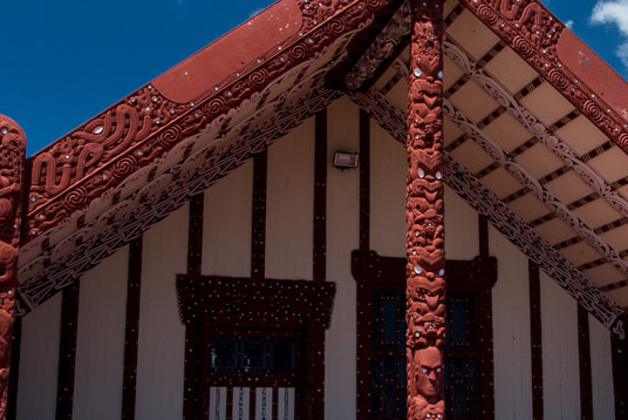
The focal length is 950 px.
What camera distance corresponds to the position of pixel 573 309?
1209cm

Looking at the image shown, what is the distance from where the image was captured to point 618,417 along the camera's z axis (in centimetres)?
1190

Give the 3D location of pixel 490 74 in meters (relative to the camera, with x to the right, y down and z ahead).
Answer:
(1.85, -1.42, 9.80)

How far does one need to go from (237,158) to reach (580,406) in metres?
5.29

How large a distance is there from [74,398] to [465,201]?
518cm

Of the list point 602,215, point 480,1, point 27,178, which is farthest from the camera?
point 602,215

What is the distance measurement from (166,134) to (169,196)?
3.45 meters

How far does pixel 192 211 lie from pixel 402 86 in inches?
113

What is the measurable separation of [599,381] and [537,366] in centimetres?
89

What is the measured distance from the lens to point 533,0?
29.2ft

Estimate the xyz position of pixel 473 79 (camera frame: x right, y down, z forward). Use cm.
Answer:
(171, -140, 1000)

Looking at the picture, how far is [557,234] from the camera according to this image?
11730mm

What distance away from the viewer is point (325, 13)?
8.34 m

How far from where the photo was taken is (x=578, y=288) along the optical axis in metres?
12.1

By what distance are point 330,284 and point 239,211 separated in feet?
4.58

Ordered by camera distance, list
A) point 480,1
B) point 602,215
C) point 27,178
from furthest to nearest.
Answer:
point 602,215, point 480,1, point 27,178

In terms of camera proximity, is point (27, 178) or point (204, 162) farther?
point (204, 162)

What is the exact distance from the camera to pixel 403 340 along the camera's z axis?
11572mm

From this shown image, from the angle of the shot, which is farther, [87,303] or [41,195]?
[87,303]

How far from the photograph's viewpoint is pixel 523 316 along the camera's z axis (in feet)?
39.1

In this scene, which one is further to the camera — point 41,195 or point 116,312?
point 116,312

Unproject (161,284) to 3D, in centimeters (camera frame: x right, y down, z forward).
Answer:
(-172, 84, 1107)

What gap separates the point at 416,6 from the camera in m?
8.62
